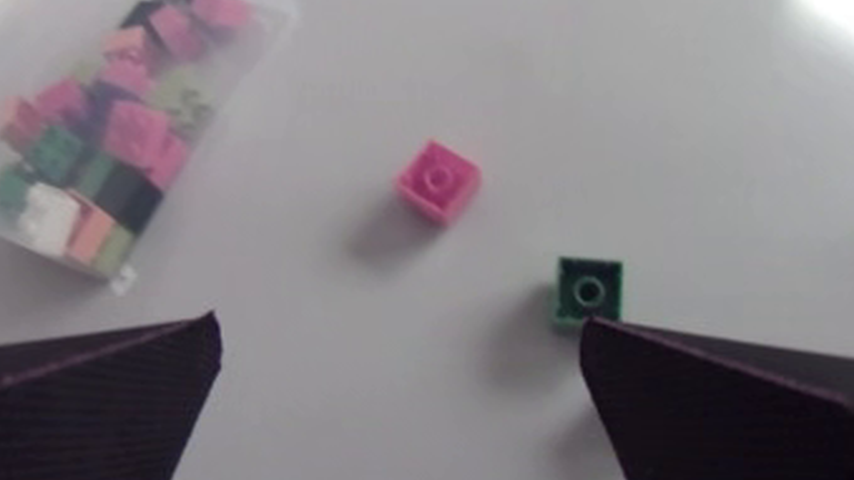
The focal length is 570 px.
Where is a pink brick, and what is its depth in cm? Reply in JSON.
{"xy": [440, 179], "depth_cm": 29.2}
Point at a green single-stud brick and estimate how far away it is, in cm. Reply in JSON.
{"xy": [586, 277], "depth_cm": 25.2}
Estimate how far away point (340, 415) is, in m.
0.26
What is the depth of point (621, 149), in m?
0.30
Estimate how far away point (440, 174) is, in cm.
29.0
